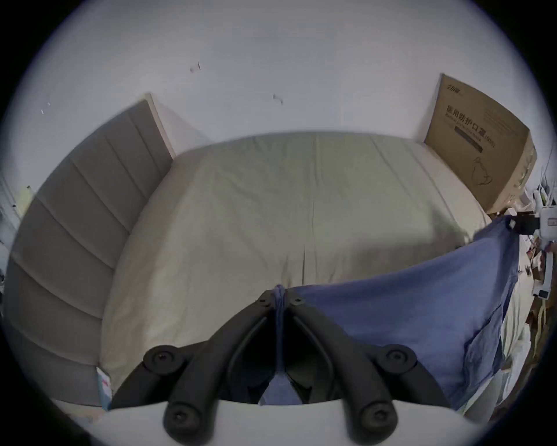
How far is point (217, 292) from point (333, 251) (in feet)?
0.826

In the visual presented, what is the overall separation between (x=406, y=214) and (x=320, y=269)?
11.75 inches

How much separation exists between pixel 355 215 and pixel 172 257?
46.9 centimetres

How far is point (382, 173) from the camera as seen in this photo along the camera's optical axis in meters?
0.477

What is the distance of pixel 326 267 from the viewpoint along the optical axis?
1.019ft

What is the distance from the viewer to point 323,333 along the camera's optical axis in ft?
0.203

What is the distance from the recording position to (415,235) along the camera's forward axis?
324 mm

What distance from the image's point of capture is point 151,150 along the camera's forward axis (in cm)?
53.6

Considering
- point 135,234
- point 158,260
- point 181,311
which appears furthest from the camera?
point 135,234

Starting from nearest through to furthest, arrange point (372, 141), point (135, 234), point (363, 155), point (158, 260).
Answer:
point (158, 260) < point (135, 234) < point (363, 155) < point (372, 141)

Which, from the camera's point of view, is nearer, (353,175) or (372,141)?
(353,175)

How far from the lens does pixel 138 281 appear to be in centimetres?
31.5

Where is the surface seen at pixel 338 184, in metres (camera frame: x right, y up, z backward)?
(0.175, 0.115, -0.453)

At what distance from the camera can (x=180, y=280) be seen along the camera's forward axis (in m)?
0.315

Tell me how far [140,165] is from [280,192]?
57.6 cm

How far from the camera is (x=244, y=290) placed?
29.7 centimetres

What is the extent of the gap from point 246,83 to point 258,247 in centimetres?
67.2

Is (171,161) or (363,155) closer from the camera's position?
(363,155)

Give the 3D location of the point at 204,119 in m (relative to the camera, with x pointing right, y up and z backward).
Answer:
(-0.354, 0.493, -0.631)

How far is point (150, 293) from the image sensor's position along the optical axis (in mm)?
296

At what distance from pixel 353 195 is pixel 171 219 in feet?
1.763

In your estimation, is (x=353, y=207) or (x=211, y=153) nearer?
(x=353, y=207)

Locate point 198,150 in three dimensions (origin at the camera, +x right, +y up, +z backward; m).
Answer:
(-0.404, 0.368, -0.715)
